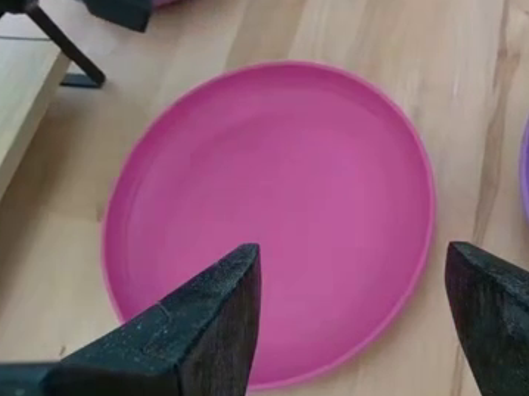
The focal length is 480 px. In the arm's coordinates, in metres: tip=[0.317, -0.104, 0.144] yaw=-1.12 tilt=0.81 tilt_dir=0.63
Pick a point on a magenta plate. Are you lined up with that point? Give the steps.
Magenta plate: pixel (280, 162)
Where the gripper would land if lowered vertically: (386, 351)
Error right in the image: about -0.057 m
Error up in the image: about 0.112 m
Image right, in the arm's axes = (cos(yaw), sin(yaw)) = (cos(-1.12), sin(-1.12)) = (0.436, -0.900)
Image up, in the arm's axes = (-sin(yaw), cos(yaw)) = (0.900, 0.436)
Move = error right * image right + error up * image up = -0.057 * (0.436, -0.900) + 0.112 * (0.900, 0.436) = (0.076, 0.100) m
Goal = tip + move = (0.317, -0.104) + (0.076, 0.100) = (0.393, -0.004) m
Length of the move = sqrt(0.076^2 + 0.100^2) = 0.126 m
Lined up (within 0.02 m)? 0.126 >= 0.02, so no
